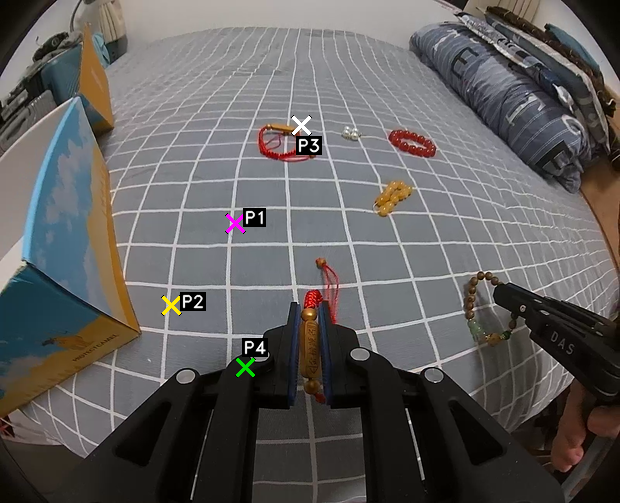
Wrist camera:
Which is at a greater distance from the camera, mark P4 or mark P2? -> Mark P2.
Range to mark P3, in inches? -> 11.8 inches.
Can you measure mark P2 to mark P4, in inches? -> 4.8 inches.
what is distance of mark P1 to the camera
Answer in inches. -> 7.8 inches.
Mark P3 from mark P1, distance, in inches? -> 7.6 inches.
